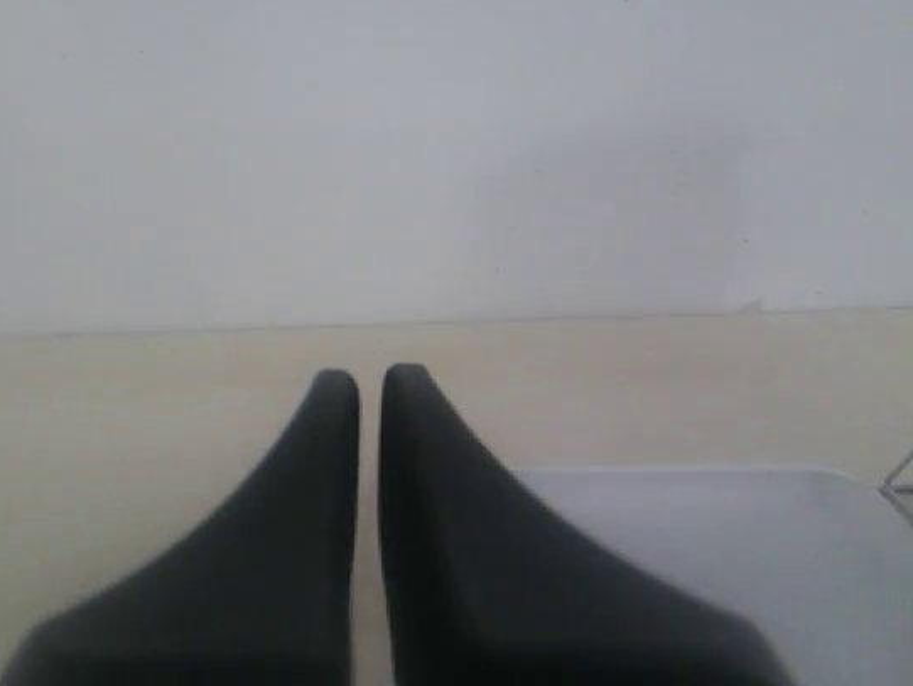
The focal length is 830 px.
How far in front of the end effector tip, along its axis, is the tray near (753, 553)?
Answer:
25.1 cm
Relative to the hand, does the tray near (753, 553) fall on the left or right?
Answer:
Right
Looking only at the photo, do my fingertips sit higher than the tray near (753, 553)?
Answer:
Yes
